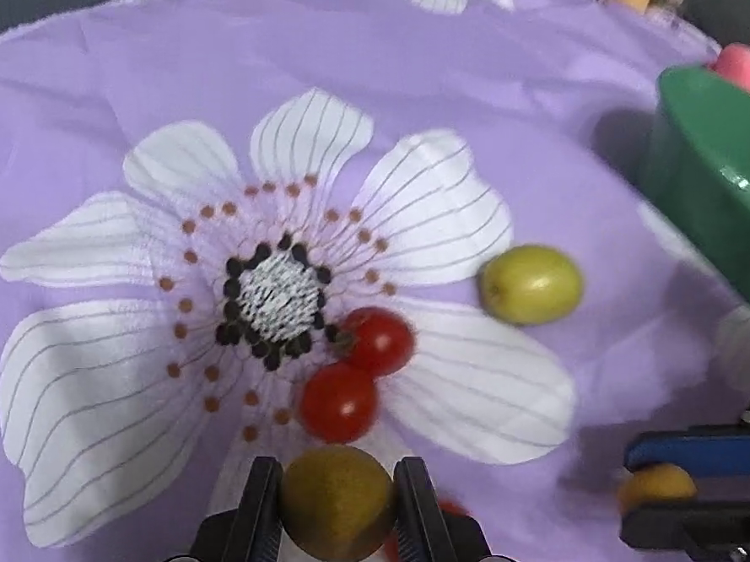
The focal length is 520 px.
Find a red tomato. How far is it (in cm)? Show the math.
Location: (337, 409)
Endpoints: (304, 386), (374, 421)
Size in the image = √((374 - 304)² + (421 - 386)²) = 78 px
Actual size ≈ 2.6 cm
Distance = focal length · actual size / size in the image = 520 · 2.6 / 78 = 17.3 cm
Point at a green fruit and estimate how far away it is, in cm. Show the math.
Location: (534, 283)
Endpoints: (528, 244), (534, 324)
Size in the image = √((534 - 528)² + (324 - 244)²) = 80 px
Actual size ≈ 3.3 cm
Distance = focal length · actual size / size in the image = 520 · 3.3 / 80 = 21.4 cm
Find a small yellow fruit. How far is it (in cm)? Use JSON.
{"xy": [337, 497], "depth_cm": 10.4}
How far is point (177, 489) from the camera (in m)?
0.153
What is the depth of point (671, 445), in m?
0.145
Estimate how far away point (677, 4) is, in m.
0.566
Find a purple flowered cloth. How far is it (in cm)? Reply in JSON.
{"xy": [13, 314], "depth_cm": 16.2}
